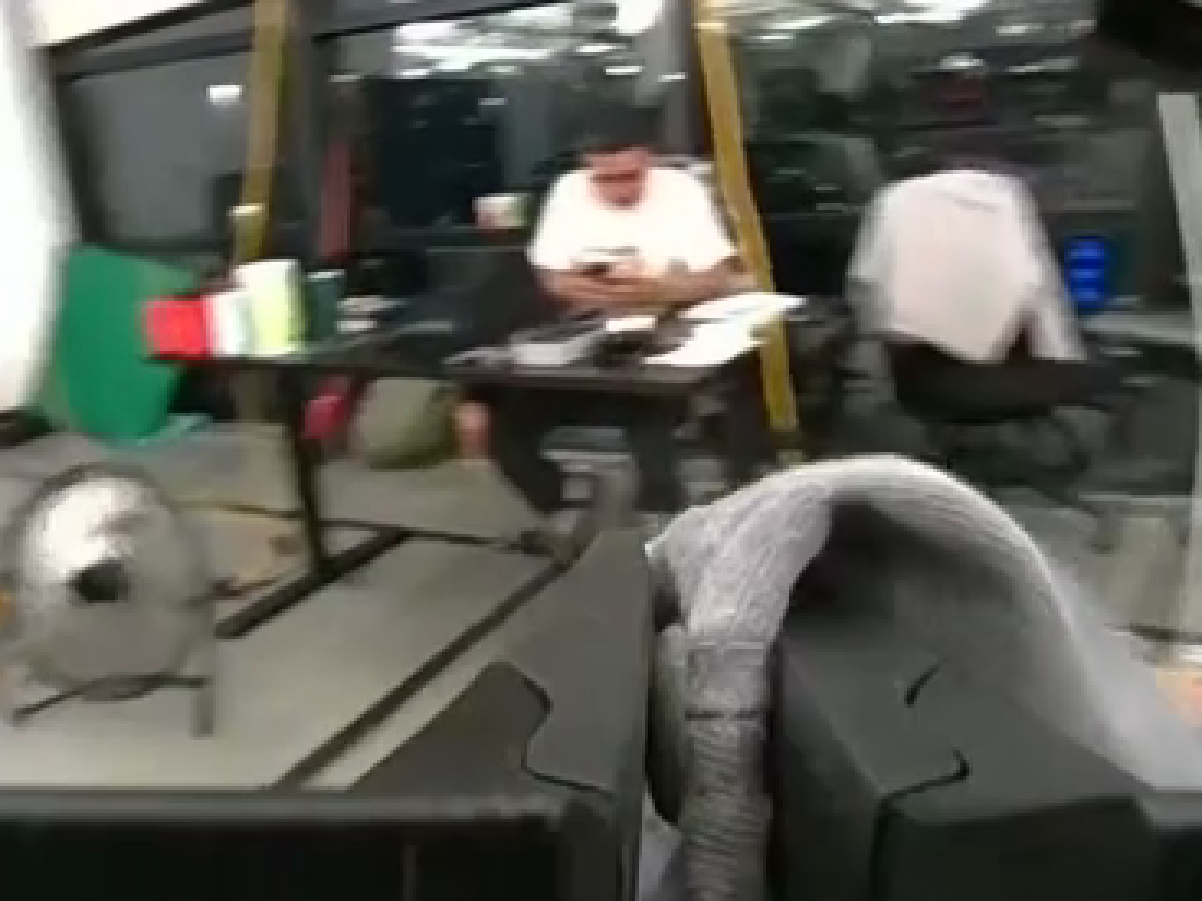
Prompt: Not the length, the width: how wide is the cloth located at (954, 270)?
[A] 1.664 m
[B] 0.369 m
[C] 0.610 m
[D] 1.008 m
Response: C

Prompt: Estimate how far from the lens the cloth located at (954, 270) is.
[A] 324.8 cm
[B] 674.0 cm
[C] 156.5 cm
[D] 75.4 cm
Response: A

